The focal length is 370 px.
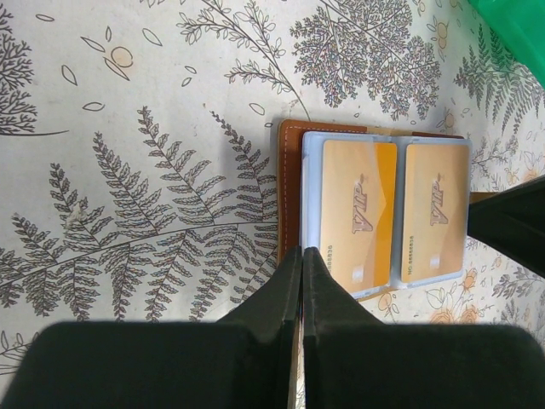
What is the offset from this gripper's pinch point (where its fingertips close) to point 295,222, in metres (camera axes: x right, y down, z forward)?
(-0.001, -0.011, 0.035)

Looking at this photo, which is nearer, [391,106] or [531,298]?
[391,106]

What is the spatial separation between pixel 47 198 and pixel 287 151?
0.098 m

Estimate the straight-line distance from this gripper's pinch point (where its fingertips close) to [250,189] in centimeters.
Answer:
4.5

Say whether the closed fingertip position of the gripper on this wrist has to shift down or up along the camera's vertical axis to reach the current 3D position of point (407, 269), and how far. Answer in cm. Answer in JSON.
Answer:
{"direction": "down", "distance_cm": 2.0}

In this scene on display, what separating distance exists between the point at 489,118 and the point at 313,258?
0.772 ft

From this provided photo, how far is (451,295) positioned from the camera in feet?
0.904

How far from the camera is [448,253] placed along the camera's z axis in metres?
0.235

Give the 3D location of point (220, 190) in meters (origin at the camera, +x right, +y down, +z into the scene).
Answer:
(-0.023, -0.006, 0.167)

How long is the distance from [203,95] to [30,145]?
0.212ft

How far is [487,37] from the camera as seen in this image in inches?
10.32

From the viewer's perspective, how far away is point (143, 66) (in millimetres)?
146

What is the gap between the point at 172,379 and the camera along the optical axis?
3.1 cm

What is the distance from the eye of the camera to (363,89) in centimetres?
20.4

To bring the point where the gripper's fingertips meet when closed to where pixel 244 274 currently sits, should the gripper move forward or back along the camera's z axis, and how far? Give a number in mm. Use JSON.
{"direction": "forward", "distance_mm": 30}

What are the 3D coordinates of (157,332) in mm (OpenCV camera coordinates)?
(-10, 12, 34)

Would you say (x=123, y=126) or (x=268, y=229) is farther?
(x=268, y=229)

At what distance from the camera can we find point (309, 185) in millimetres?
180

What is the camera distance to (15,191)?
0.131m

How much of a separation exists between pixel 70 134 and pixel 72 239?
38mm

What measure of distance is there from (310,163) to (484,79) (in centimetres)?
18.5

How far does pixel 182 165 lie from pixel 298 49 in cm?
8.1

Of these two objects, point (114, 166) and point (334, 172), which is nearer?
point (114, 166)

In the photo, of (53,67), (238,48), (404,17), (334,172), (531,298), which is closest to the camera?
(53,67)

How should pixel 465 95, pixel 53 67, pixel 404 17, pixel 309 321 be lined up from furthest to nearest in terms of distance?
pixel 465 95, pixel 404 17, pixel 53 67, pixel 309 321

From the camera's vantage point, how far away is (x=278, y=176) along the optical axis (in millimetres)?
178

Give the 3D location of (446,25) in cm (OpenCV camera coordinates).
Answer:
(11.7, -12.1, 23.5)
